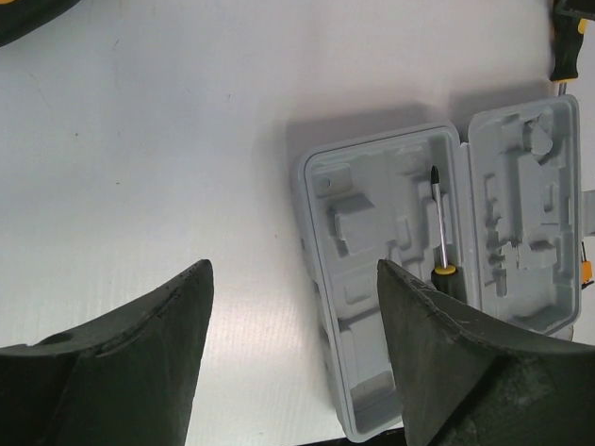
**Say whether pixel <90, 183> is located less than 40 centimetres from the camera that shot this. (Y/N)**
Y

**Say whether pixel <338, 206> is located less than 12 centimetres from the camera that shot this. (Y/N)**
N

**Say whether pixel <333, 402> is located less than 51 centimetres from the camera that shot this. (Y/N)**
Y

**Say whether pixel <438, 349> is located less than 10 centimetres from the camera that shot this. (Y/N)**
Y

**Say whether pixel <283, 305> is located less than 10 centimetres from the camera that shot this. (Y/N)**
N

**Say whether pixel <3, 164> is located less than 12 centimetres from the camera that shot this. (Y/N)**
N

